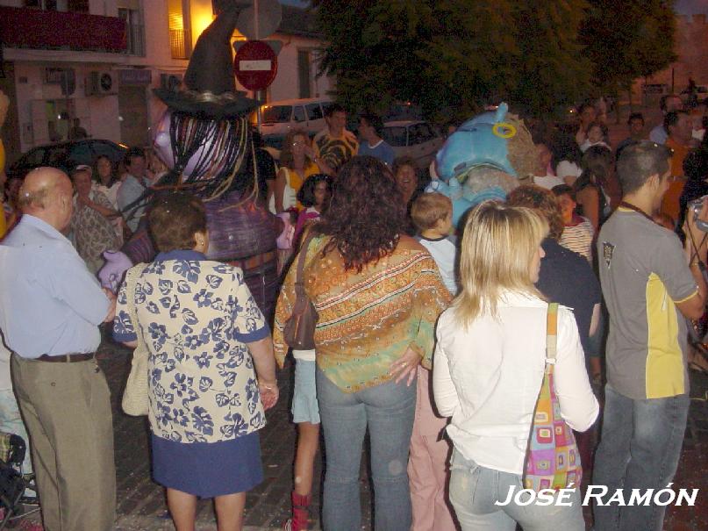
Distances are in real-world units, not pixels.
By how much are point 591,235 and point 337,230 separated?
205cm

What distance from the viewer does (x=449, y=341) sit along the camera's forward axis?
2650 millimetres

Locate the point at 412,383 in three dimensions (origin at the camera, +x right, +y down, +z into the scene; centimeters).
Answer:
(25, 50, 341)

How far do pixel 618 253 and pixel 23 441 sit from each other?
10.3ft

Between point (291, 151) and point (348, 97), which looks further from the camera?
point (348, 97)

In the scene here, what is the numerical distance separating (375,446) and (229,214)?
1686mm

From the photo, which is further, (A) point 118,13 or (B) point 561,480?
(A) point 118,13

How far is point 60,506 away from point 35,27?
20.4 m

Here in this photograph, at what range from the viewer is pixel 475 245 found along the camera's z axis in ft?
8.54

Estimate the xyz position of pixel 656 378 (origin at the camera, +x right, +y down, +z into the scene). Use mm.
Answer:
(1249, 467, 3273)

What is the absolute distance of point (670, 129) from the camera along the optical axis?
6.99m

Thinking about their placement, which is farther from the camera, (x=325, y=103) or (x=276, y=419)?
(x=325, y=103)

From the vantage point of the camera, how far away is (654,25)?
2392cm

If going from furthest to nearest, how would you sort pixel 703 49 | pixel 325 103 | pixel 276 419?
pixel 703 49, pixel 325 103, pixel 276 419

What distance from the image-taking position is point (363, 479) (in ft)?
15.3

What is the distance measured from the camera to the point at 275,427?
544 centimetres

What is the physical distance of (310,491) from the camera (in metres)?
3.98

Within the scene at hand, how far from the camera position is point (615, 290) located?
11.1 feet

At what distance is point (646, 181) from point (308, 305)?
1.52m

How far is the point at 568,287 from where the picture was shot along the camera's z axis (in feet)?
11.1

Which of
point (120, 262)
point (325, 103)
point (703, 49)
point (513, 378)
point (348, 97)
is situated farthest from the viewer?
point (703, 49)

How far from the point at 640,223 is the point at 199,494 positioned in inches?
85.9

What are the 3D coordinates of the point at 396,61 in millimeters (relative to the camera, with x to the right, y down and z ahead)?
(595, -2816, 10977)
